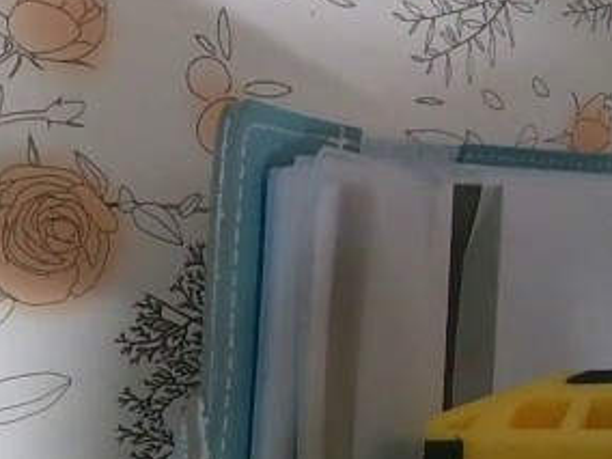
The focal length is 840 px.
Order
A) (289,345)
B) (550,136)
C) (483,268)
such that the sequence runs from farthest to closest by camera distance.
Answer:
1. (550,136)
2. (483,268)
3. (289,345)

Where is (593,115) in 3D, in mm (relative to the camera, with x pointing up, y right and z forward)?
(29, 72, 225)

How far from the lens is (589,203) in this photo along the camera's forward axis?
0.213 meters

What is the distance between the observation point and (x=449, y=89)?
200 millimetres

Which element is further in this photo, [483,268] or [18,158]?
[483,268]

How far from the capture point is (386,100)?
191 millimetres

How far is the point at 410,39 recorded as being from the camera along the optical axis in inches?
7.62

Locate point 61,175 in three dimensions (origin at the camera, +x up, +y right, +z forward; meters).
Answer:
(0.010, -0.045, 0.152)

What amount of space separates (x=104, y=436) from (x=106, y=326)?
0.021 m

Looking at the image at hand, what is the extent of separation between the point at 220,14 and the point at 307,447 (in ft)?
0.280

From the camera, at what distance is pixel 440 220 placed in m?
0.185

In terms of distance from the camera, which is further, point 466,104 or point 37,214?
point 466,104

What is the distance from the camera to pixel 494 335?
0.196 meters

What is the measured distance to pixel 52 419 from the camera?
153 millimetres

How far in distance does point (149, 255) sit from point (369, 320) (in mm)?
44

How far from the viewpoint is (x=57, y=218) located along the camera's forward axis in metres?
0.152

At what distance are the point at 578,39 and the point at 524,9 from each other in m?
0.019

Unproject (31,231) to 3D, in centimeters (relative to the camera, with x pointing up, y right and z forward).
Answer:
(0.0, -5.0, 14.9)

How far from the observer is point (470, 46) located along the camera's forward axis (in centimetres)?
20.3

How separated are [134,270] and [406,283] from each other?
5.4 centimetres

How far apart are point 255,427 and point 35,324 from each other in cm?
4.5

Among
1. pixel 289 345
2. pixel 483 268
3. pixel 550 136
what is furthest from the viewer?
pixel 550 136
